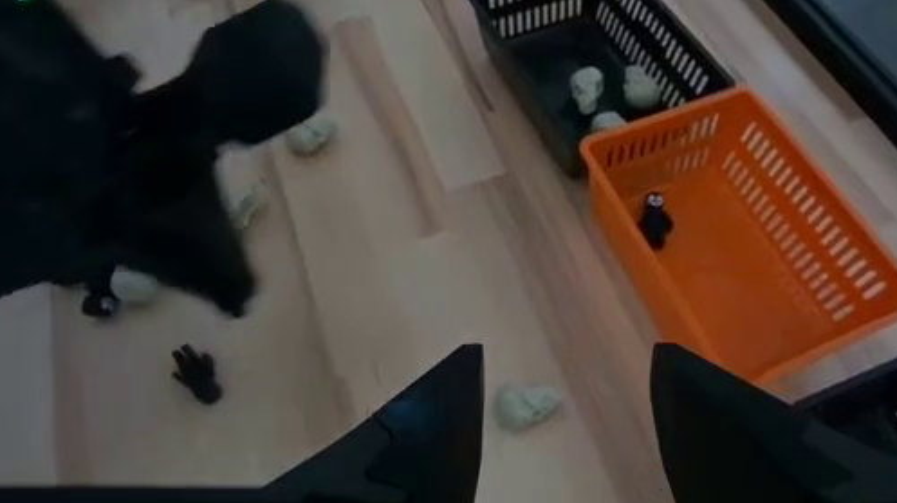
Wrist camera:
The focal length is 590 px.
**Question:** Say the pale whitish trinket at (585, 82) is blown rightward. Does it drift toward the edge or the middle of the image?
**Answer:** the edge

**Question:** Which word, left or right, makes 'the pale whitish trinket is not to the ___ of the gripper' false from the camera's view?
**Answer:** right

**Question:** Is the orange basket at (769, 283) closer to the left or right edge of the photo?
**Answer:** right

